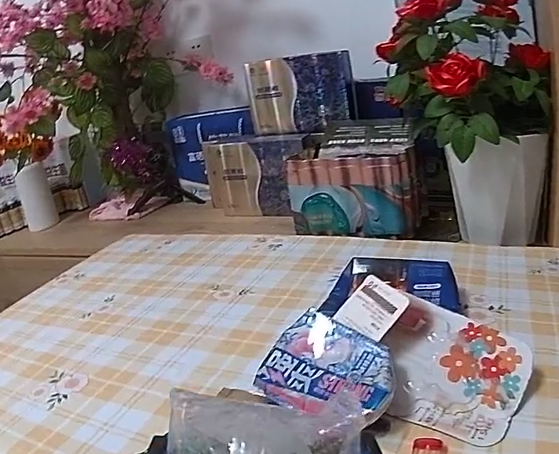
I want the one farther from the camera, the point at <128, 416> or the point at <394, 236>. point at <394, 236>
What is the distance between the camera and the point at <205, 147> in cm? 108.1
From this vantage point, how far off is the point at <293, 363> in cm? 38.8
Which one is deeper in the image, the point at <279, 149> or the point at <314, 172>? point at <279, 149>
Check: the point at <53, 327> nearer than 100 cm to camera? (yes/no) Yes.
